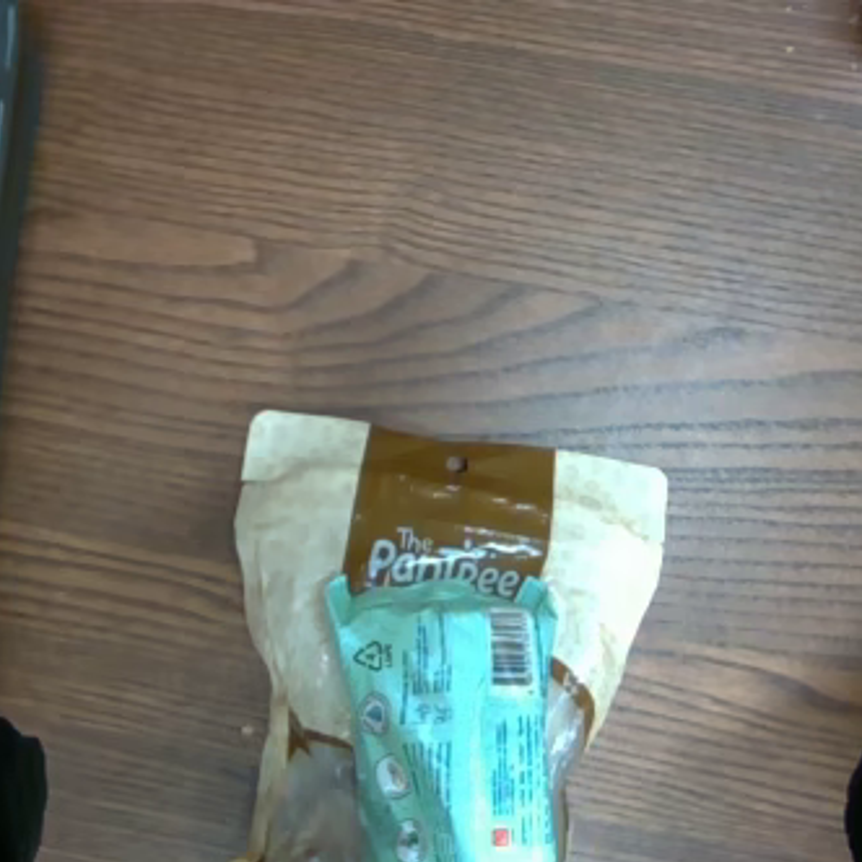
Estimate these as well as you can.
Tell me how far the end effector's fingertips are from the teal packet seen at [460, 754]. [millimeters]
178

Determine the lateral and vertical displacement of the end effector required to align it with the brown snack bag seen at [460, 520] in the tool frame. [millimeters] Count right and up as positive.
9, -72

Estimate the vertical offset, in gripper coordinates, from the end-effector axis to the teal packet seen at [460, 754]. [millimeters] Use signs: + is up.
-124

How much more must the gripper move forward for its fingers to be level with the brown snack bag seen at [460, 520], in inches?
7.2

